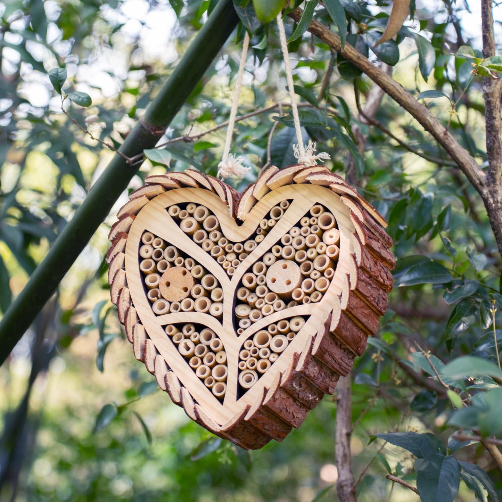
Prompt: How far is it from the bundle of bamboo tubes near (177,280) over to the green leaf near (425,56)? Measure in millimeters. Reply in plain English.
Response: In the real scene, the bundle of bamboo tubes near (177,280) and the green leaf near (425,56) are separated by 403 mm, point to point.

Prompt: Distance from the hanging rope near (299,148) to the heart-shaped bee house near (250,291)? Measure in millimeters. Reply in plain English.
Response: The heart-shaped bee house near (250,291) and the hanging rope near (299,148) sit about 143 mm from each other.

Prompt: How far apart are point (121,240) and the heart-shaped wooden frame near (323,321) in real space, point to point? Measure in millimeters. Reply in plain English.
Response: Point (121,240) and the heart-shaped wooden frame near (323,321) sit about 227 mm from each other.

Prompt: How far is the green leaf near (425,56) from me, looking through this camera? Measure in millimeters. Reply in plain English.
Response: The green leaf near (425,56) is at a depth of 942 mm.

